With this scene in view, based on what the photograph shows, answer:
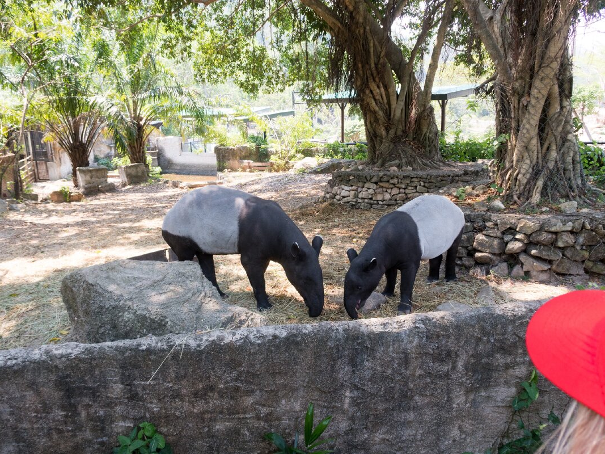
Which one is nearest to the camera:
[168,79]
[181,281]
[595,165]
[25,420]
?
[25,420]

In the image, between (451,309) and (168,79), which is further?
(168,79)

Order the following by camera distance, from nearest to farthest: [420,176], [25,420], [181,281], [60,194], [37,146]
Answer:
[25,420] < [181,281] < [420,176] < [60,194] < [37,146]

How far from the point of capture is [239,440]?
242 cm

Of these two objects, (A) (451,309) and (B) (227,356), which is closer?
(B) (227,356)

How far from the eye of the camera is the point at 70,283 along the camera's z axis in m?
3.78

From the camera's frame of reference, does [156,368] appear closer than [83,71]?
Yes

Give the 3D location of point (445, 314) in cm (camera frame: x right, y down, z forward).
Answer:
(81, 50, 258)

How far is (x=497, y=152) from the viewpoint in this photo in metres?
7.45

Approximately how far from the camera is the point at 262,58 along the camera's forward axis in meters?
12.1

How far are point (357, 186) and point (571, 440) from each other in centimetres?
918

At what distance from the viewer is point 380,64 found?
378 inches

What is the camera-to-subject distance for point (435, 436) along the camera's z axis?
2.53 metres

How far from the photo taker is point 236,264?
654cm

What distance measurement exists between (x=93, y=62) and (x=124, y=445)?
14741 millimetres

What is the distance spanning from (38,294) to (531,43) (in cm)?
689

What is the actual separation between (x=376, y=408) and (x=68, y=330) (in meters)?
3.17

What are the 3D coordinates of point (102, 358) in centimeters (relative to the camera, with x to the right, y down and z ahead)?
(-101, 66, 227)

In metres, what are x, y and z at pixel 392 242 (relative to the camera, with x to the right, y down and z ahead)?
(0.89, 0.15, 4.49)

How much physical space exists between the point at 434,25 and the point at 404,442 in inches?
421

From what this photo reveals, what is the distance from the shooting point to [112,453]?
2309mm

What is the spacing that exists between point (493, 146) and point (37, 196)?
40.6ft

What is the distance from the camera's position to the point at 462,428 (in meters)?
2.55
